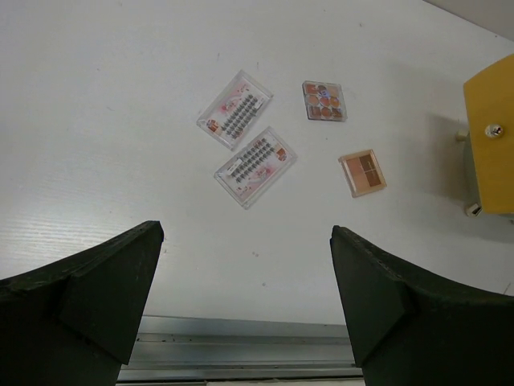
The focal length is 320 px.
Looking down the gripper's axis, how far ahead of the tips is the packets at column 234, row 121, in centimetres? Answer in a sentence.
The approach-axis offset between the TCP and the packets at column 234, row 121 is 29.3 centimetres.
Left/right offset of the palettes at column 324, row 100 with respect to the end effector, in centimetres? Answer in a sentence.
Seen from the wrist camera, the palettes at column 324, row 100 is offset from the fingertips by 11.5 centimetres right.
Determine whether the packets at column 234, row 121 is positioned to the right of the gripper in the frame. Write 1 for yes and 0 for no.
0
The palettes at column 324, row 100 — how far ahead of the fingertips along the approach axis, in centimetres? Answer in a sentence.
Counting only the direction the gripper points, the palettes at column 324, row 100 is ahead of the jaw tips by 37.6 centimetres.
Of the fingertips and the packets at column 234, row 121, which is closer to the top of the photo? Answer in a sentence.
The packets at column 234, row 121 is closer to the top edge than the fingertips.
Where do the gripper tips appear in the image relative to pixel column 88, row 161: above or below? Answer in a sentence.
In the image, the gripper tips are below pixel column 88, row 161.
